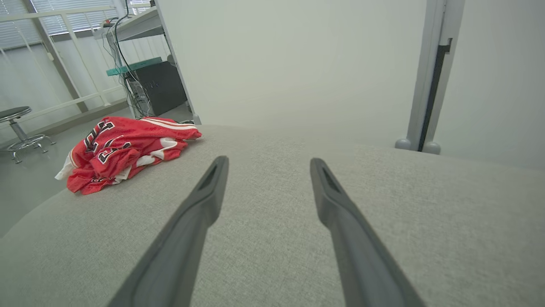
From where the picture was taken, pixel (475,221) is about 8.0 in away.
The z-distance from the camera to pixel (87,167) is 15.3 in.
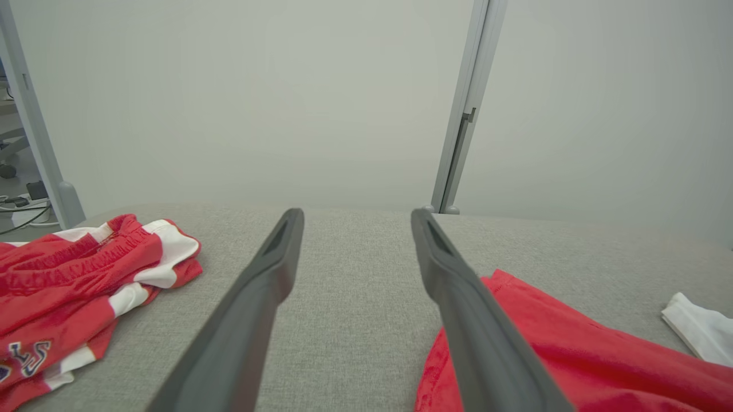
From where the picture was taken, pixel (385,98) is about 25.3 in away.
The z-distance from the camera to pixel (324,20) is 22.5 in.
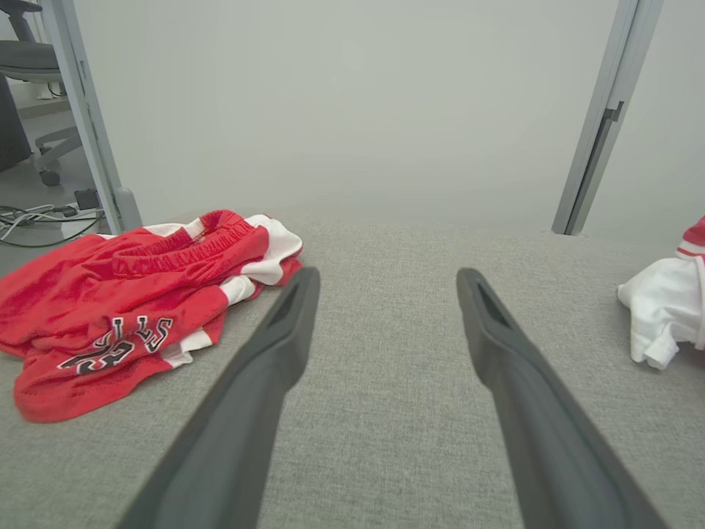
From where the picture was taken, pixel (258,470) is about 2.7 in away.
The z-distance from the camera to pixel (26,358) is 10.3 in.
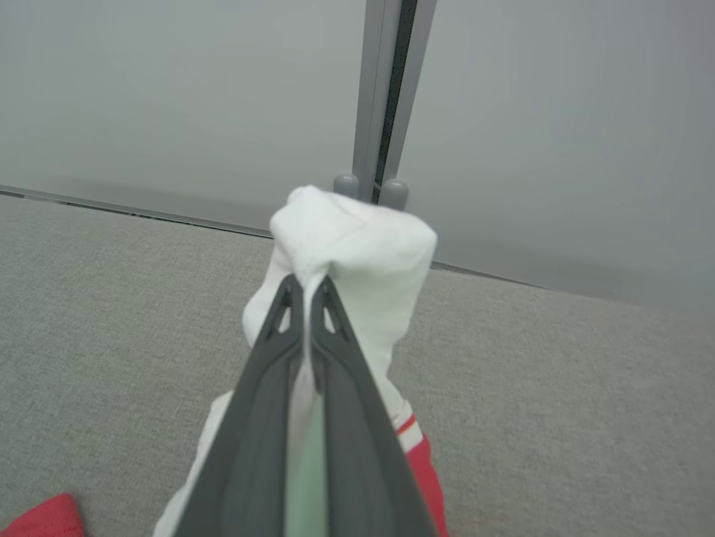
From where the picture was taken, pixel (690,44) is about 13.9 in away.
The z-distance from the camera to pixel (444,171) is 20.2 in.
